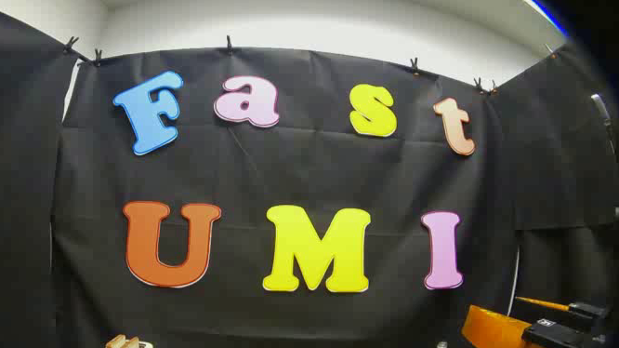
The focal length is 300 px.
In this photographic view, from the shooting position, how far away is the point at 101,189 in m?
0.76

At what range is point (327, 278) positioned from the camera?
83.8cm

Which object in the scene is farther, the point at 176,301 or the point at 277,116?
the point at 277,116

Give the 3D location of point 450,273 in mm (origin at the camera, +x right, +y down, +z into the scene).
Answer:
(507, 326, 881)

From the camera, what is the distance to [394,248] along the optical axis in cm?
90.0

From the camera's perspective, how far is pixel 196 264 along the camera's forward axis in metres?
0.77

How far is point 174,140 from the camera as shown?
0.88 metres

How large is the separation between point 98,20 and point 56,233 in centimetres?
132.4

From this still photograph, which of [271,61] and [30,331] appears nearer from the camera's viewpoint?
[30,331]

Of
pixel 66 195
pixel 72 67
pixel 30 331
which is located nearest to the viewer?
pixel 30 331

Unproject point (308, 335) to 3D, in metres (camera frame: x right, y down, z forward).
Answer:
(0.029, 0.527, 0.763)

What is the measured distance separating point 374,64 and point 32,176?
126.2 cm

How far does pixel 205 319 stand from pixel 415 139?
3.167 feet

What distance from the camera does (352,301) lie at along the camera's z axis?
2.712 feet

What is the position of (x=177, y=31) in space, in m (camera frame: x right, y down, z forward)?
(-0.521, -0.796, 1.152)

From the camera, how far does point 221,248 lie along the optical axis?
0.81 meters

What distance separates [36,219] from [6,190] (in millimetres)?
145

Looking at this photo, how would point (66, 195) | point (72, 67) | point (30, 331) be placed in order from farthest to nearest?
point (72, 67) → point (66, 195) → point (30, 331)

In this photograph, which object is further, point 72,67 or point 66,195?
point 72,67

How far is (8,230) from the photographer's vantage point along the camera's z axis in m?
0.47

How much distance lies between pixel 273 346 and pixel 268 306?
0.14 metres

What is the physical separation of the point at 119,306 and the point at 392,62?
140.9 centimetres

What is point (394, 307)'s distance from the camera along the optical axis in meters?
0.84
